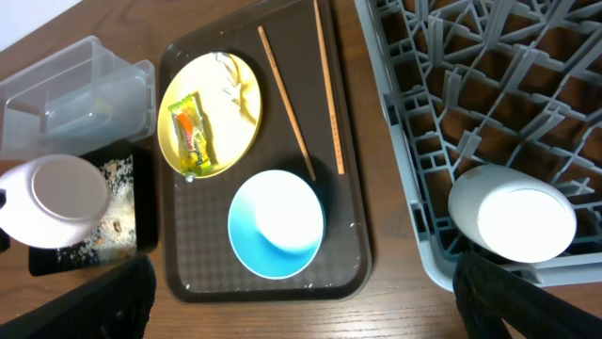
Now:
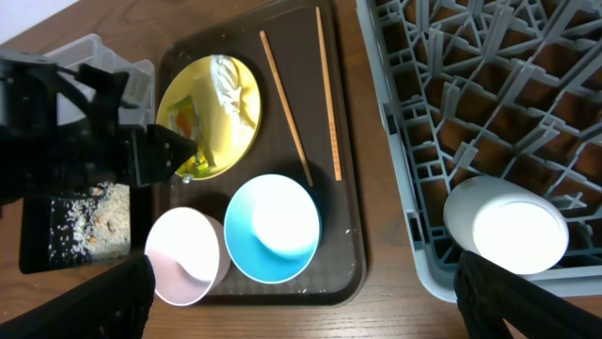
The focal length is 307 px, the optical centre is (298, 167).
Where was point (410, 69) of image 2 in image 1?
[411, 59]
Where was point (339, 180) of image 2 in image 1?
[341, 173]
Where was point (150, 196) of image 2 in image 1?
[155, 195]
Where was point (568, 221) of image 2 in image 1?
[576, 208]
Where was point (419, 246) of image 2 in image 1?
[423, 237]
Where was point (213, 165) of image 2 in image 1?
[215, 163]
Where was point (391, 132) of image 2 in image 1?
[393, 123]
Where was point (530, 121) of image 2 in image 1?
[535, 107]
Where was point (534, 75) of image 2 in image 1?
[537, 60]
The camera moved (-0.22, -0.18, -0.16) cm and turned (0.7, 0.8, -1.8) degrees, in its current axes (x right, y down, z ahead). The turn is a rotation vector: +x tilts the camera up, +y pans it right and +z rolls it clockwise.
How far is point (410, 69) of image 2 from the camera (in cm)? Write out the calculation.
Match in image 1: (411, 59)
Lens distortion: small
Corrected for the turn = (411, 59) rotated by (-0.7, -0.8, 1.8) degrees = (409, 67)
Parallax in y = 67 - 69 = -2 px, too small to triangulate
Depth ≈ 34.5 cm
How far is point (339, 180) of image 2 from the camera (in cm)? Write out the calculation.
Match in image 1: (341, 173)
Lens distortion: small
Corrected for the turn = (341, 173) rotated by (-0.7, -0.8, 1.8) degrees = (336, 178)
Parallax in x = 336 - 339 = -3 px, too small to triangulate
Depth ≈ 36.2 cm
